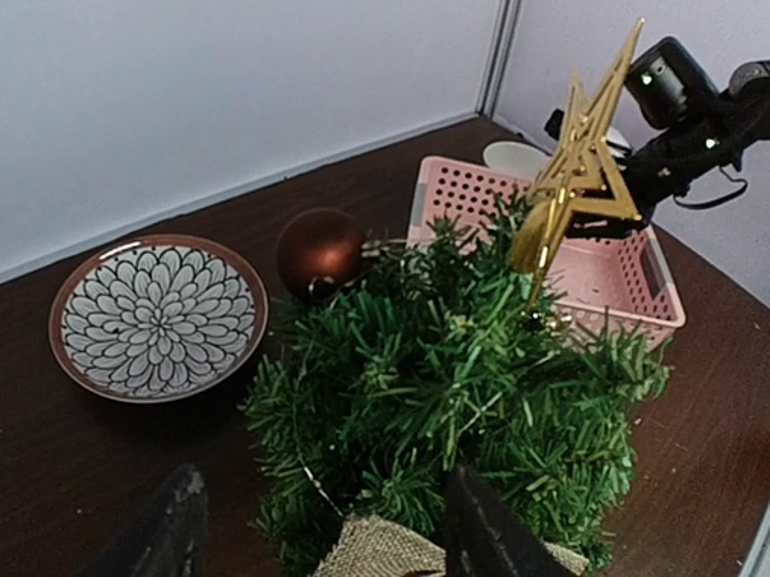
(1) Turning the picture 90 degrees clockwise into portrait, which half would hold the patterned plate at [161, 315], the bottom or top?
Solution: Top
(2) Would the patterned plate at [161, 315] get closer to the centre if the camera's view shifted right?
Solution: No
